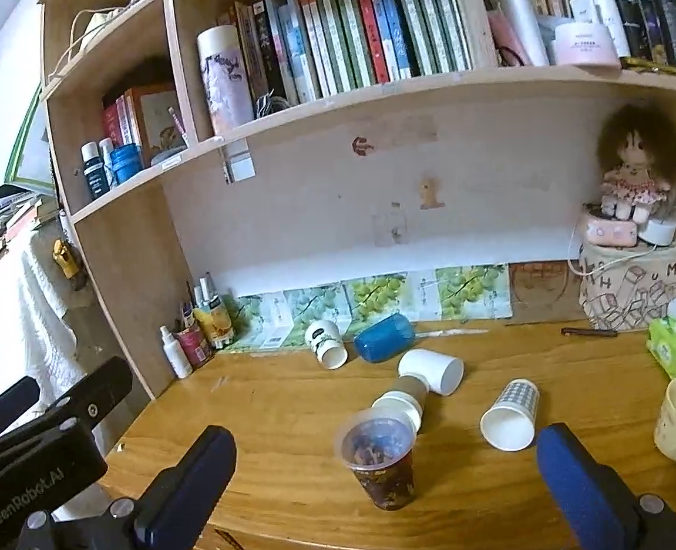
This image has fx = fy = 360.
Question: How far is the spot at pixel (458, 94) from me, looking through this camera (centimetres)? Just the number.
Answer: 60.6

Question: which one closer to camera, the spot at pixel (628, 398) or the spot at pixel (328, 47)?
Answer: spot at pixel (628, 398)

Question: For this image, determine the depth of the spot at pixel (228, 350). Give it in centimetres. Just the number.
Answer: 89.2

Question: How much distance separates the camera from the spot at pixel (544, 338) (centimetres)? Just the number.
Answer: 59.6

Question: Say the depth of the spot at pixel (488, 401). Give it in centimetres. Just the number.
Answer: 49.6

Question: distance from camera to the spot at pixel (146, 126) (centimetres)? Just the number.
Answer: 66.6

